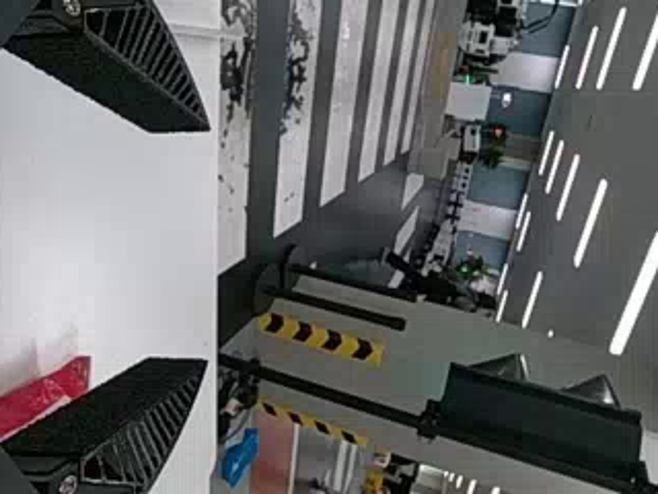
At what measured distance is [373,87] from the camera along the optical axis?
3.927 metres

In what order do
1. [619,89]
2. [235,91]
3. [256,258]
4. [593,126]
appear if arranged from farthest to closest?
[593,126], [619,89], [256,258], [235,91]

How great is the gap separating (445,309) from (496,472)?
1.076 m

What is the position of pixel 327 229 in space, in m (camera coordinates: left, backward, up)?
(-0.001, -3.706, 0.145)

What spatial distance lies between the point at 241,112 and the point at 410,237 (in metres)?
6.841

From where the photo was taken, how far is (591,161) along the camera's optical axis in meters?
6.585

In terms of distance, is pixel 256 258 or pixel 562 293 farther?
pixel 562 293

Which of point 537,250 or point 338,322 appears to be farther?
point 537,250

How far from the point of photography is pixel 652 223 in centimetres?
379.1

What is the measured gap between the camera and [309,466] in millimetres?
5079

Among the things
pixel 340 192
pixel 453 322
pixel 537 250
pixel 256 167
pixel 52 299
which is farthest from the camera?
pixel 537 250

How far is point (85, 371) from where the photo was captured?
0.485m

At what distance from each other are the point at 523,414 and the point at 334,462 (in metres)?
5.506

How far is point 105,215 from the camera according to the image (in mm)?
491

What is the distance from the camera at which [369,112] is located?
3.979 metres

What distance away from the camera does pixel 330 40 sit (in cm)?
279.6

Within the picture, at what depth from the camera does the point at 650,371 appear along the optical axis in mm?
2637

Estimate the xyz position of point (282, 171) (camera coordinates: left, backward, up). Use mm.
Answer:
(263, -2636, 439)

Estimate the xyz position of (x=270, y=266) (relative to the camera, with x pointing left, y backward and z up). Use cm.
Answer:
(34.2, -270.5, -11.6)

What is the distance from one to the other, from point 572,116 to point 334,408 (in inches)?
347.82

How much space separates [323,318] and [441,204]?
36.863ft

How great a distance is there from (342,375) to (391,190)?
141.61 inches

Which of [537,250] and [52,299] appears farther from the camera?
[537,250]
